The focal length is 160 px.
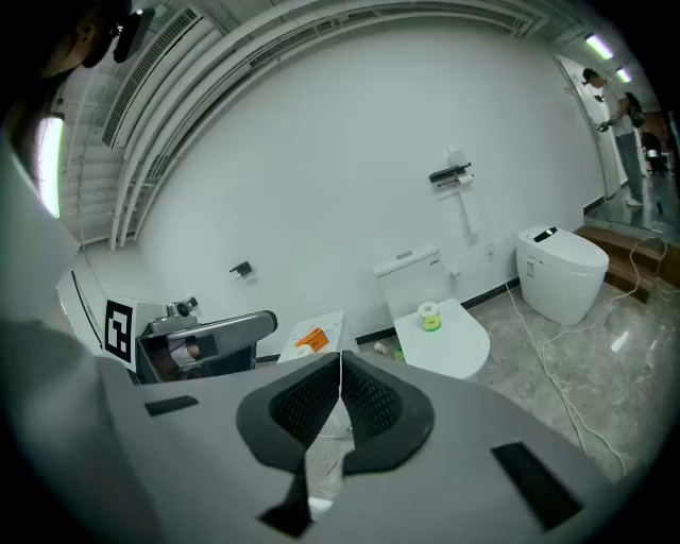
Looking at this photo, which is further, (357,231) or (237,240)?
(237,240)

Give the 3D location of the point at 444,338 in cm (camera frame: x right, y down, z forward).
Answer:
(45.1, 28.9, 59.3)

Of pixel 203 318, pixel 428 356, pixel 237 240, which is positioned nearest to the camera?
pixel 428 356

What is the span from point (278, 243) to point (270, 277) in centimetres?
30.9

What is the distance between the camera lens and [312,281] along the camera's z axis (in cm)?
124.8

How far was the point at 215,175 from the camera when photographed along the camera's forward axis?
1082 mm

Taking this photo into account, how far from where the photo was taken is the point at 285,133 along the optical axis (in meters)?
0.928

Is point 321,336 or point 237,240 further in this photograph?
point 237,240

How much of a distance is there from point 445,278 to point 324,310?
93.4cm

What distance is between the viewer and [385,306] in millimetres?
1249

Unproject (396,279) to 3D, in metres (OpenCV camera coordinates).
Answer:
(0.293, 0.044, 0.806)

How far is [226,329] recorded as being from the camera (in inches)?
4.92

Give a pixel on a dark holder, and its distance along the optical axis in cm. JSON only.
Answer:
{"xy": [452, 177], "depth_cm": 87.3}

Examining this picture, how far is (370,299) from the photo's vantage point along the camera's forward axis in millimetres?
1241

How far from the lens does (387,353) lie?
120.5cm

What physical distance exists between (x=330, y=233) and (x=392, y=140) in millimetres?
768

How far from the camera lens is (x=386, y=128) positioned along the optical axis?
83.7 cm

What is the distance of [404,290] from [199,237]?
187.7 cm
